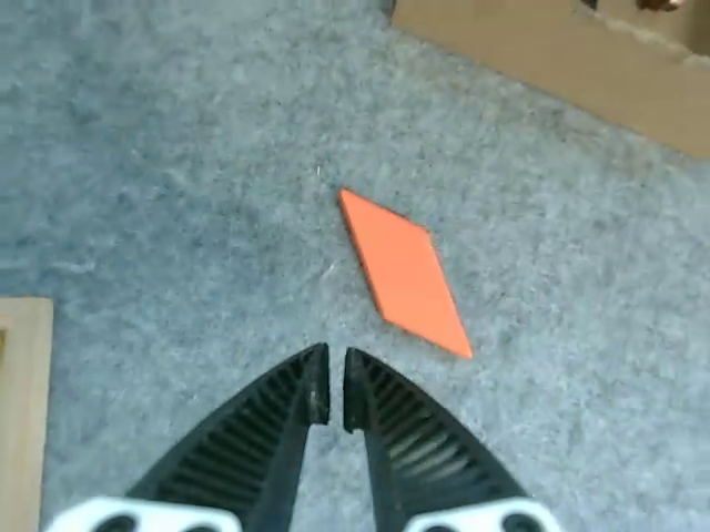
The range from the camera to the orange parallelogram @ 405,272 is 17.8 cm.
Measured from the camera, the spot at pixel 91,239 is 17.0 cm away.
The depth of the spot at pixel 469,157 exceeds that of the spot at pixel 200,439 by 10.8 cm.
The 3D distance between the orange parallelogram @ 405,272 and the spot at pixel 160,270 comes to 8.5 cm.
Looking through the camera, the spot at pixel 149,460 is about 16.3 cm away.
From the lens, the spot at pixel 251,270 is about 17.6 cm away.
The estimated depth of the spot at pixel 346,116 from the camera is 19.2 cm.
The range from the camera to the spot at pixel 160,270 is 17.2 cm.
